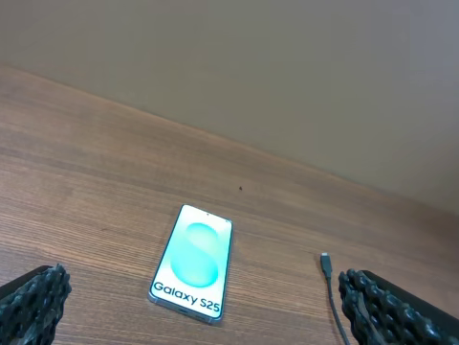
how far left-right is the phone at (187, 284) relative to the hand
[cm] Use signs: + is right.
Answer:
-2.0
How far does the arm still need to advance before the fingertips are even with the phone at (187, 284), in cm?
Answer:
14.6
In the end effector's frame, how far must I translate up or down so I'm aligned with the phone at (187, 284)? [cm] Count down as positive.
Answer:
15.0
